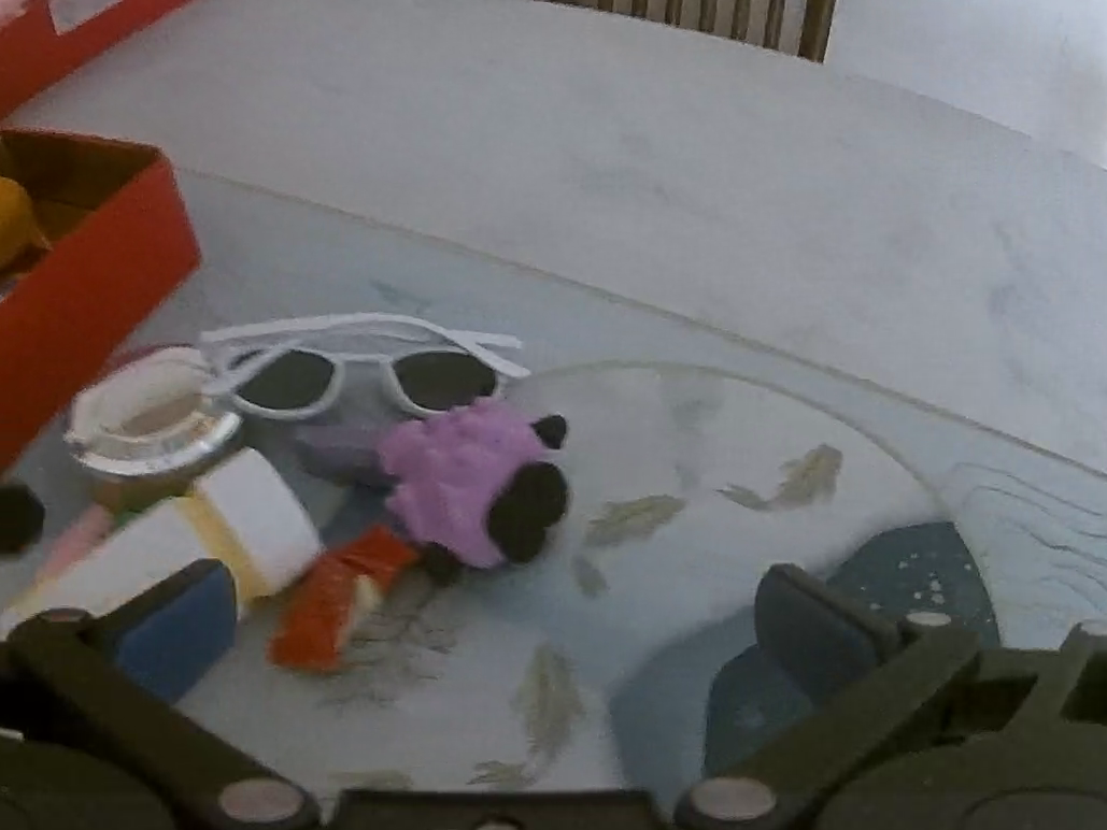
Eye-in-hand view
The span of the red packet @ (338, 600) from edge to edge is 2.3 centimeters.
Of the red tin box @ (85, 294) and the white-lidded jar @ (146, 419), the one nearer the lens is the white-lidded jar.
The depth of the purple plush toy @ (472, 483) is 23.9 centimeters.
